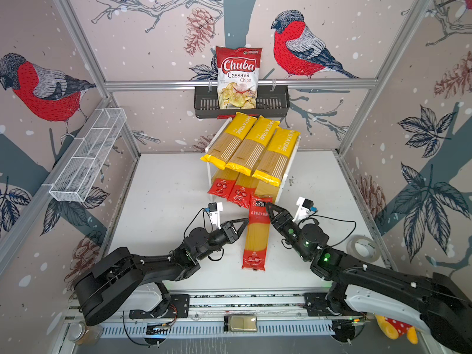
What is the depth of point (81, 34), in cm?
78.9
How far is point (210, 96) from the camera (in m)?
0.951
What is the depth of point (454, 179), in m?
0.639
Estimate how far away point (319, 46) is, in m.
0.867
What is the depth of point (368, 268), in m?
0.535
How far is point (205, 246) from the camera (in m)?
0.620
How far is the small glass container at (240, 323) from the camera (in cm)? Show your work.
Real span: about 10.6 cm
Endpoints: (224, 323), (257, 323)
Span in pixels = 257 - 224 = 33 px
Focal length: about 210 px
Distance from the camera = focal length * real span / span in pixels = 210 * 10.6 / 33 = 67.5 cm
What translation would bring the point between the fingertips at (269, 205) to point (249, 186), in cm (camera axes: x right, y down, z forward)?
-6.2, -6.0, 10.3
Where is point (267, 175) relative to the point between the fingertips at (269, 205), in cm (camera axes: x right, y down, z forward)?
-2.2, -10.9, -8.6
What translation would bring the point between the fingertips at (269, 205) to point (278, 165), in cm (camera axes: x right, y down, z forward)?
1.8, -14.1, -5.9
